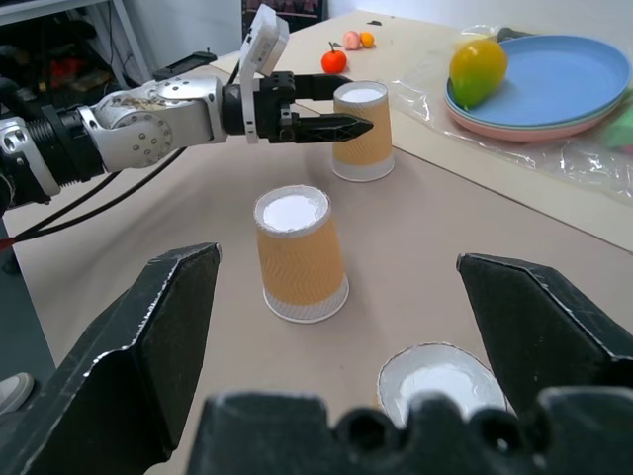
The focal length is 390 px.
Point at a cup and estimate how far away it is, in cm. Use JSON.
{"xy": [307, 286], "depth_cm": 27.3}
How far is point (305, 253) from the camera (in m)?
0.260
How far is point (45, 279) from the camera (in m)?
0.361
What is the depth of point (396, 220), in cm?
37.7
